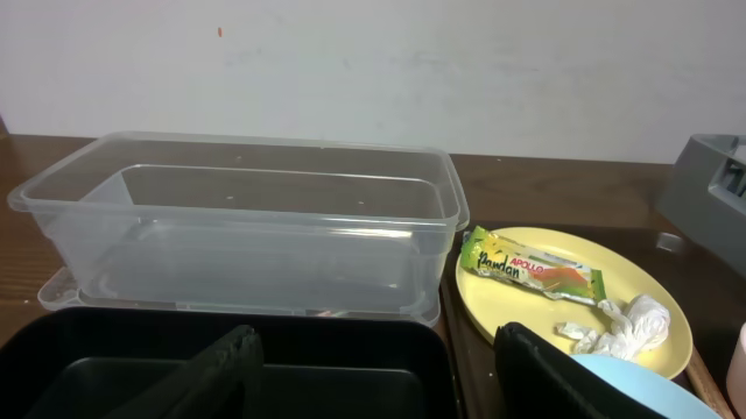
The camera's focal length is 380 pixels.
- In the camera view, is neither 'the gripper is left of the snack wrapper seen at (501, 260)' nor 'the snack wrapper is right of the gripper' false?
= yes
- Sweeping your eyes across from the right edge, would the blue bowl seen at (656, 391) be seen after or before the midpoint?
= before
